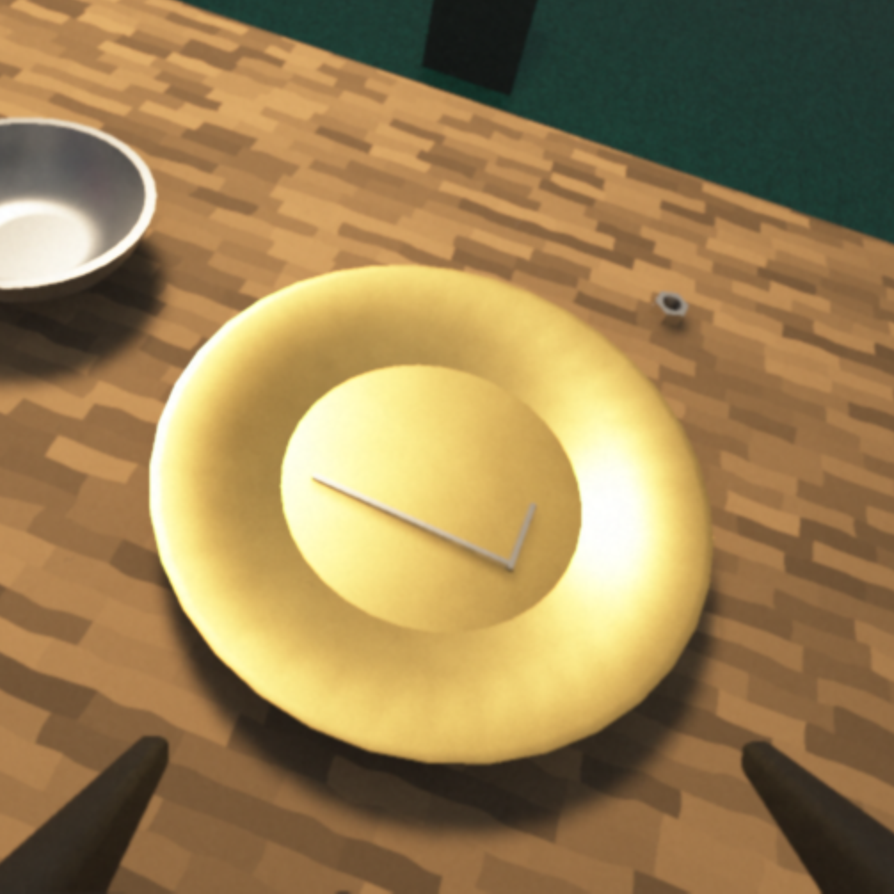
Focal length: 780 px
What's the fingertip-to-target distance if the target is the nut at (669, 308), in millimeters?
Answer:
239
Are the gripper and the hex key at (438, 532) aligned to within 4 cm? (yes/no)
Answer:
Yes.
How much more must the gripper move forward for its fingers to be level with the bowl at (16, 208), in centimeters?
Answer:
17.0
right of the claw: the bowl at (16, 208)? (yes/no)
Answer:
No.
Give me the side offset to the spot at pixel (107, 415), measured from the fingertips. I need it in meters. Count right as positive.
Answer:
-0.110
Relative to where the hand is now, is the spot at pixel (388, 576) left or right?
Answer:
left
